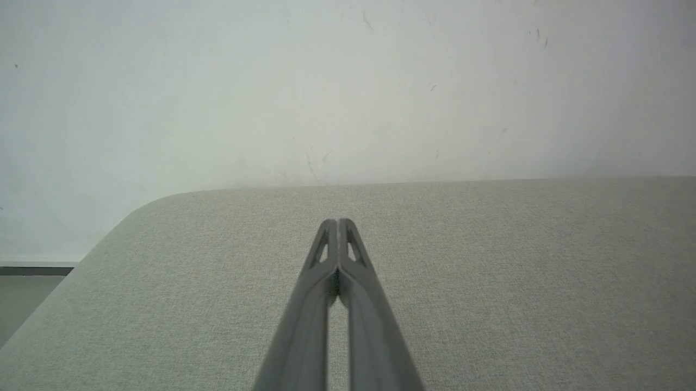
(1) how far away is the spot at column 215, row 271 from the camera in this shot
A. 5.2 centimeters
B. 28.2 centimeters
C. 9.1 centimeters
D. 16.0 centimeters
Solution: B.
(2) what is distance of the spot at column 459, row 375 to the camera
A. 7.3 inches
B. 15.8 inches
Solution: A.
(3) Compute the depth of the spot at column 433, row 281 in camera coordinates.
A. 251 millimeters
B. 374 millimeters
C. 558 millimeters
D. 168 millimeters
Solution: A.
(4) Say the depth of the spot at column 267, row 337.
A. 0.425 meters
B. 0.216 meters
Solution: B.
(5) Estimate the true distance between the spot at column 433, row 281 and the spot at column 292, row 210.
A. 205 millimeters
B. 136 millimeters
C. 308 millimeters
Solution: A.
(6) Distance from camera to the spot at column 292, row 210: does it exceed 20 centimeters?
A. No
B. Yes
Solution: B.
